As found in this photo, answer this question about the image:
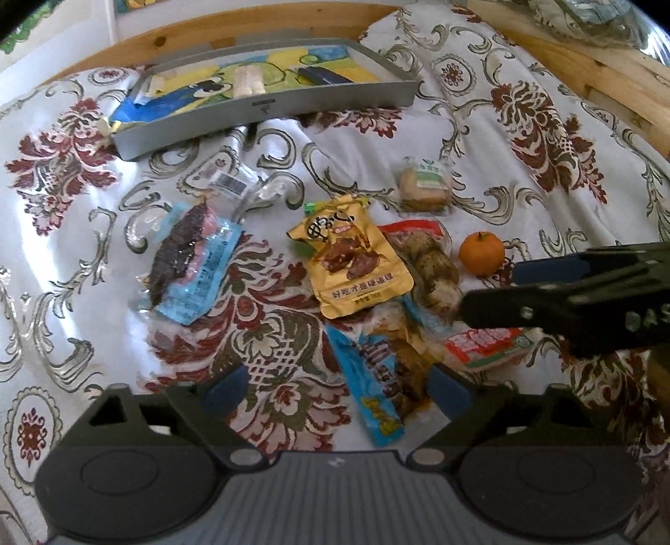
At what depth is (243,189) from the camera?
234mm

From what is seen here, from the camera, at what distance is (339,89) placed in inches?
11.11

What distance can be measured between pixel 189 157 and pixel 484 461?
0.35 m

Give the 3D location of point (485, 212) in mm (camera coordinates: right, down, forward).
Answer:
(138, -73, 261)

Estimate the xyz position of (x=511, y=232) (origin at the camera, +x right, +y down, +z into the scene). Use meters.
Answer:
(0.152, -0.052, 0.239)

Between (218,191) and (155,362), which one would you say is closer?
(155,362)

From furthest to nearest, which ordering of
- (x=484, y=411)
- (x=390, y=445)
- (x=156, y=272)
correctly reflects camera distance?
(x=156, y=272) → (x=390, y=445) → (x=484, y=411)

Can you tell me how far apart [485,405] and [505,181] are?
0.877 ft

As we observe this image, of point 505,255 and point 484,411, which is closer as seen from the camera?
point 484,411

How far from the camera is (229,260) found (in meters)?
0.23

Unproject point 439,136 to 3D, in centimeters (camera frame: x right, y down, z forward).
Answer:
(11.1, -17.1, 30.0)

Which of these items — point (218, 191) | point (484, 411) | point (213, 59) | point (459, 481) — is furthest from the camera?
point (213, 59)

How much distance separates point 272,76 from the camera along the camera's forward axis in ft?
1.19

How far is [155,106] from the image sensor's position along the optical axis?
311 mm

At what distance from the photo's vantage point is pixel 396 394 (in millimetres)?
150

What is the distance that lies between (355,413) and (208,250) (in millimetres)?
161

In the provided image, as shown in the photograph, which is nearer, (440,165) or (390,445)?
(390,445)

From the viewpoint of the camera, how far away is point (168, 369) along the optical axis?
0.18m

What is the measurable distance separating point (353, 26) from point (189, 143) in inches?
16.30

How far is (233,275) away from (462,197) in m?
0.22

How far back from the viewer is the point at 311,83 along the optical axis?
1.134ft

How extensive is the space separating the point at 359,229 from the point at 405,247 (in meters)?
0.04

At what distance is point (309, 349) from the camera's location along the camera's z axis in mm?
183
